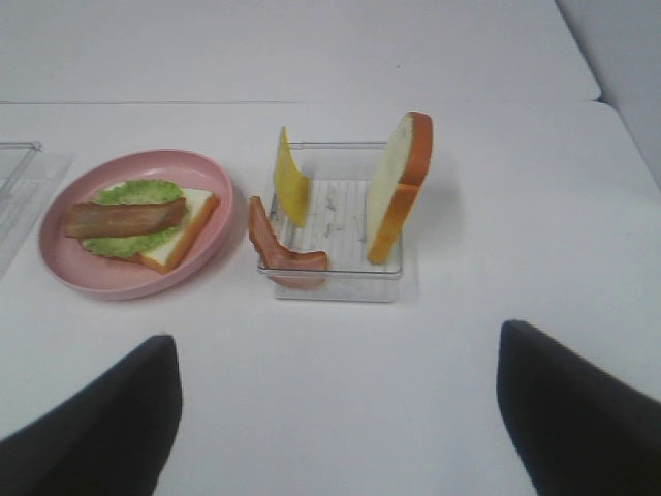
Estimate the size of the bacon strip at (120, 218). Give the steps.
Real size ≈ 12.3 cm
Opposite edges: (65, 221), (183, 216)
Size in the image = √((183 − 65)² + (221 − 216)²) = 118 px
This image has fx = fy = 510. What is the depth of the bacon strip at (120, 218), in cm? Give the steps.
Depth = focal length × real size / size in the image = 510 × 12.3 / 118 = 53.2 cm
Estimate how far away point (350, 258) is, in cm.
52.4
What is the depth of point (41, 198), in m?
0.621
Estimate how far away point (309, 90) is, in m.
0.736
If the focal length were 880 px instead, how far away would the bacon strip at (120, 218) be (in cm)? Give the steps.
Depth = focal length × real size / size in the image = 880 × 12.3 / 118 = 91.7 cm
